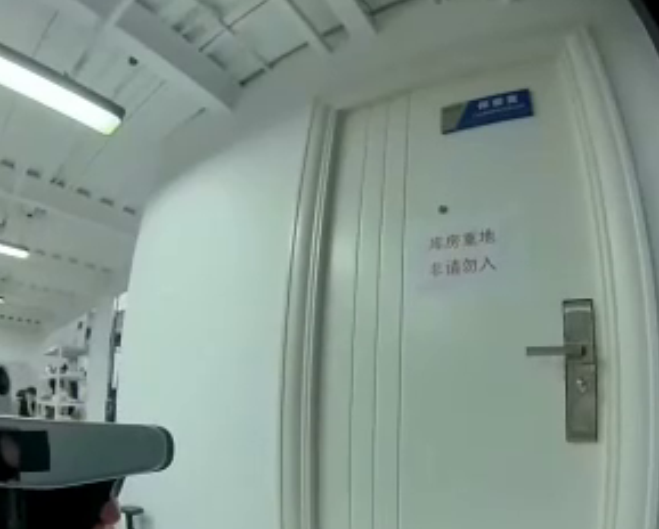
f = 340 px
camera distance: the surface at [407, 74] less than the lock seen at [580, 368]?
no
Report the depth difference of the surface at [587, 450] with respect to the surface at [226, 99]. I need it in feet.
-4.9
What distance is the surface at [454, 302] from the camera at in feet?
2.8
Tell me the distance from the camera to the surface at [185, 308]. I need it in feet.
5.2
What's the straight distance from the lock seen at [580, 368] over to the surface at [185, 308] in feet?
5.1
